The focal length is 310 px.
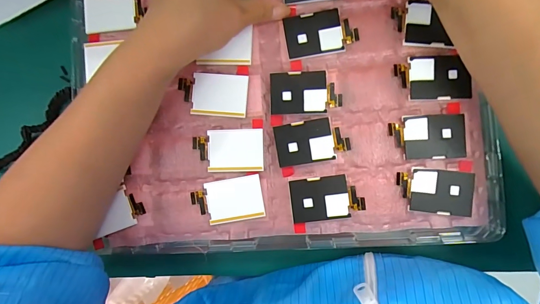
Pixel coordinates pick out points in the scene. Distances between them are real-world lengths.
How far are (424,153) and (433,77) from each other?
60mm

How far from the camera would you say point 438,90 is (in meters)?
0.250

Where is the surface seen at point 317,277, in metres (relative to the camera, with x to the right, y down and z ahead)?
(0.035, 0.095, 0.238)

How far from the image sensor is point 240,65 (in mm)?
261

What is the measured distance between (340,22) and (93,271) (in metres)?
0.261

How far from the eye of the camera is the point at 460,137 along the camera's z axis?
24.6 cm

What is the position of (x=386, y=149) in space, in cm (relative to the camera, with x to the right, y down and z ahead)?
(9.3, -0.2, 25.3)

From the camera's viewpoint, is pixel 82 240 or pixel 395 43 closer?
pixel 82 240

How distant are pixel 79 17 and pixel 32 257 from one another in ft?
0.661

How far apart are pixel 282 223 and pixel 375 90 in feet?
0.435

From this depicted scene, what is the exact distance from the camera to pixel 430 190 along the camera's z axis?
248mm

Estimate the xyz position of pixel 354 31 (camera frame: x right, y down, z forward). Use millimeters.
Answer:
(68, -97, 254)

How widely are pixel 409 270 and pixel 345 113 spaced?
0.126 m

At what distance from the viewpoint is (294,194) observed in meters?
0.254

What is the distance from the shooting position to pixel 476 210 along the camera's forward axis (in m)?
0.250

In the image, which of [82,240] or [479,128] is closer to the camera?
[82,240]

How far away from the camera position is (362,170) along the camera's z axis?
0.253m

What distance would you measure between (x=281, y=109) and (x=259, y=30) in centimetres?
7.1

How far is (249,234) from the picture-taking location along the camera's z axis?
0.262m

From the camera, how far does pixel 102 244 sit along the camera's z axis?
0.890 feet
